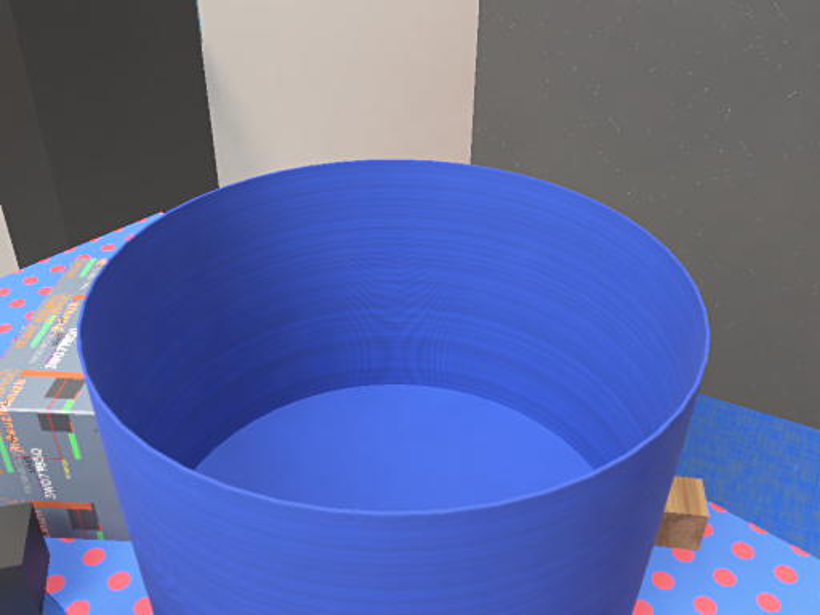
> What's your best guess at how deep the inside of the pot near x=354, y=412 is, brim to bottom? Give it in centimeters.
13.3
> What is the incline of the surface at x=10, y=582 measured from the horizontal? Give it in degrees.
90
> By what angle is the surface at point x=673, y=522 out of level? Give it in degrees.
90
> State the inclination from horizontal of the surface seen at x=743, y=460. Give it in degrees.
0
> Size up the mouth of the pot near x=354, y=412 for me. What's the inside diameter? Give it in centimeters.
21.7
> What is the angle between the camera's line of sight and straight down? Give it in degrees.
56
